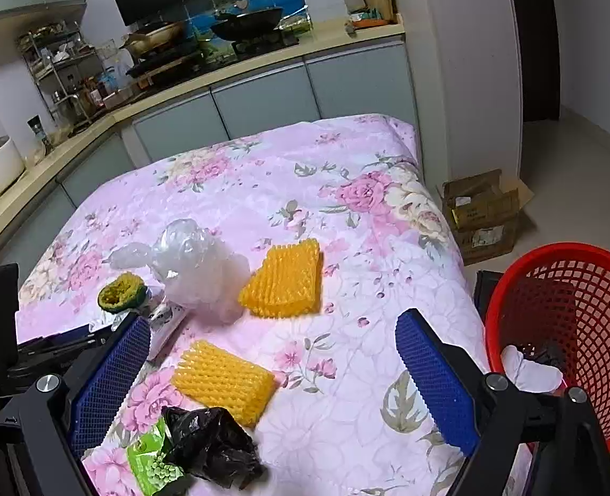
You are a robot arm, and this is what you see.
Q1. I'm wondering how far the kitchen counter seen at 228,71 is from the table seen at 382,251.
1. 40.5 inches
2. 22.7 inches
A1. 1

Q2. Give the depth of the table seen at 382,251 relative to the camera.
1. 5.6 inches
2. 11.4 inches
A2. 2

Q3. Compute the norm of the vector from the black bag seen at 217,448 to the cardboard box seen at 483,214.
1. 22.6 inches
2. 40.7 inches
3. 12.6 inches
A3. 2

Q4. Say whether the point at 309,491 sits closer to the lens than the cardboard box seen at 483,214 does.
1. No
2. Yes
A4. 2

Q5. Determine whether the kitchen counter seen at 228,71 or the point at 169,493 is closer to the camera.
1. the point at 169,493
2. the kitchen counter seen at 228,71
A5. 1

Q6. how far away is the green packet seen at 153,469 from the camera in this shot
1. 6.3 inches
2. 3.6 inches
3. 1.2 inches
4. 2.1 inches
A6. 1

